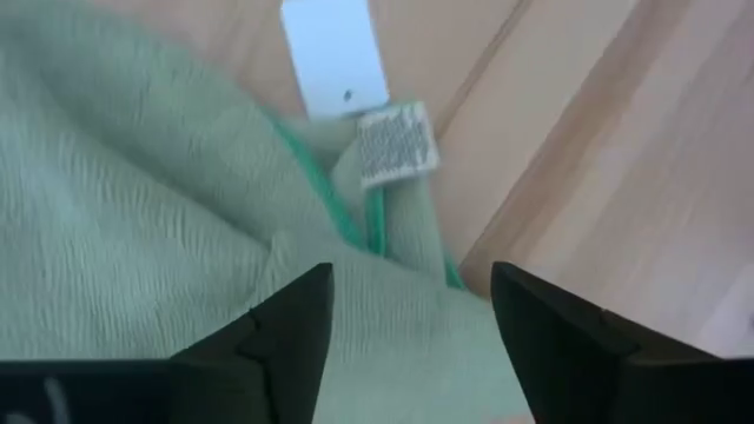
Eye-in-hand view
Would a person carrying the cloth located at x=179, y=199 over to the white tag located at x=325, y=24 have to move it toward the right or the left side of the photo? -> right
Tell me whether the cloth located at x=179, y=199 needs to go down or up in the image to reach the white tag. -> up
